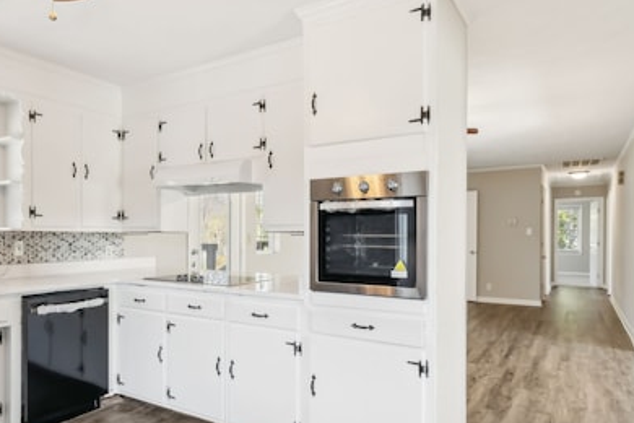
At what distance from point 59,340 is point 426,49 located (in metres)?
2.78

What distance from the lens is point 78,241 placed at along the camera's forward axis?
12.5 feet

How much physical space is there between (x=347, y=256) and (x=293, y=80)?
122 cm

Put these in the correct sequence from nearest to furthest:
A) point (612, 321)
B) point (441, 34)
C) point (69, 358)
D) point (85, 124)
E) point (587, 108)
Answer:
1. point (441, 34)
2. point (69, 358)
3. point (85, 124)
4. point (587, 108)
5. point (612, 321)

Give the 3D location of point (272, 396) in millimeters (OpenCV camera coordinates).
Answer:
(-273, 1098, 2865)

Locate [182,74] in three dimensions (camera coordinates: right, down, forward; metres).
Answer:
(-1.02, -1.03, 3.65)

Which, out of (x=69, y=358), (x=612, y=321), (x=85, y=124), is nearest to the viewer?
(x=69, y=358)

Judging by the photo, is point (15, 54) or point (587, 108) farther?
point (587, 108)

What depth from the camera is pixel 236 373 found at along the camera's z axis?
2.98 meters

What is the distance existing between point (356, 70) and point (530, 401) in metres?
2.92

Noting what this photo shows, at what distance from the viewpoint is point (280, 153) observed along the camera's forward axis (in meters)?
3.18

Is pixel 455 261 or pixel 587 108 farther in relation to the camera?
pixel 587 108

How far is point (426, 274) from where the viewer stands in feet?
7.96

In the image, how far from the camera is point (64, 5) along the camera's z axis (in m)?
2.57

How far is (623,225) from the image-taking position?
25.0 feet

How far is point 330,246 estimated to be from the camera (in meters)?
2.69

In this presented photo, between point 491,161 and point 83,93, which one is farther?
point 491,161

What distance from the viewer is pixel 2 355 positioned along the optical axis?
2722mm

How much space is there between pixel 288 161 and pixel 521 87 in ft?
7.72

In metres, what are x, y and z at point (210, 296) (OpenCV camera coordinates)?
(-0.69, 0.55, 3.09)

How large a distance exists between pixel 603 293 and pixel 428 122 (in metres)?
10.3

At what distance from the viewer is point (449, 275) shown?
271 cm

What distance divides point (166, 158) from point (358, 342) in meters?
2.07
